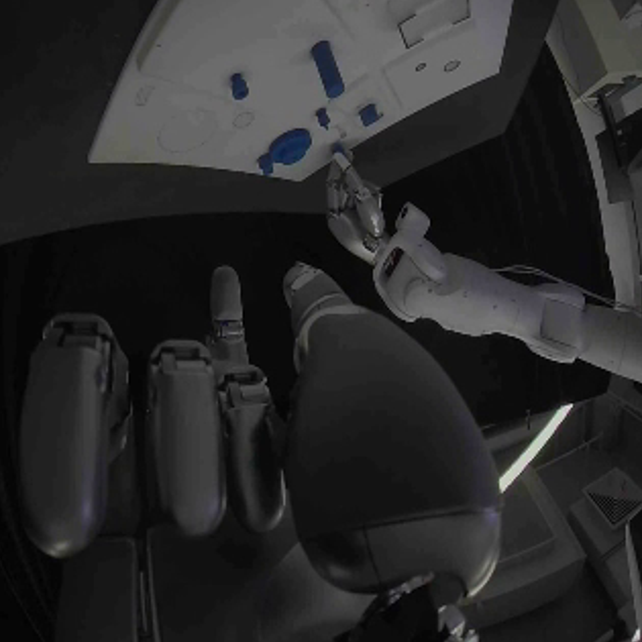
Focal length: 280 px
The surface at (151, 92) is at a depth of 16.2 centimeters.
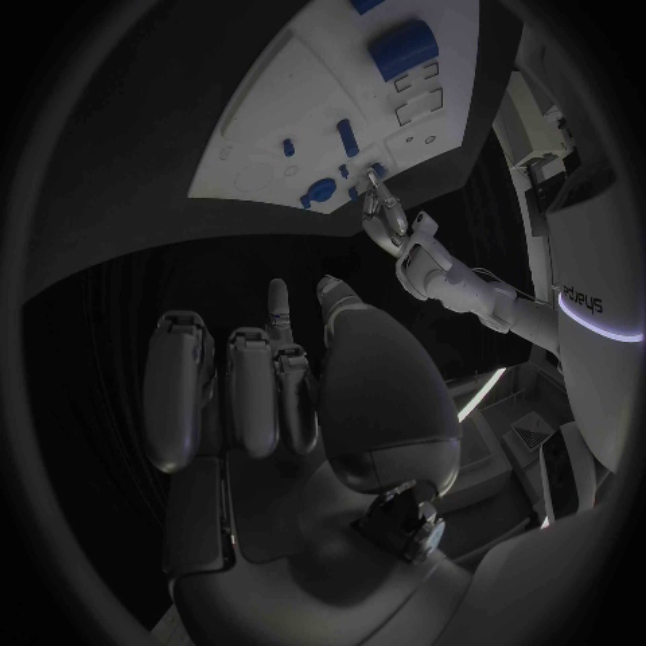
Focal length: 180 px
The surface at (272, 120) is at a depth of 14.2 centimeters.
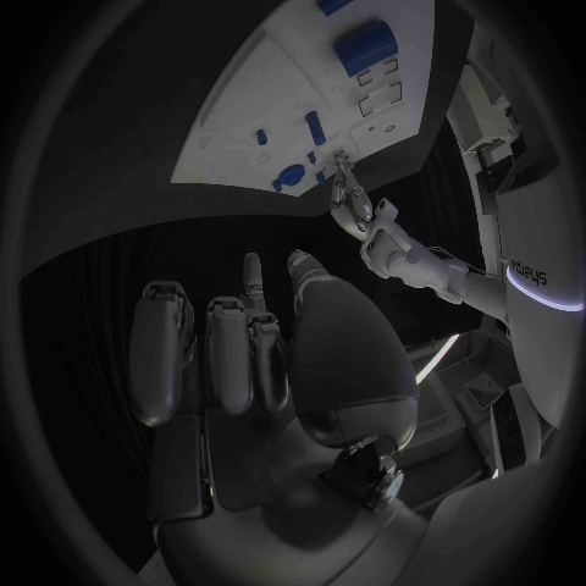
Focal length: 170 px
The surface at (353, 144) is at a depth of 27.0 centimeters.
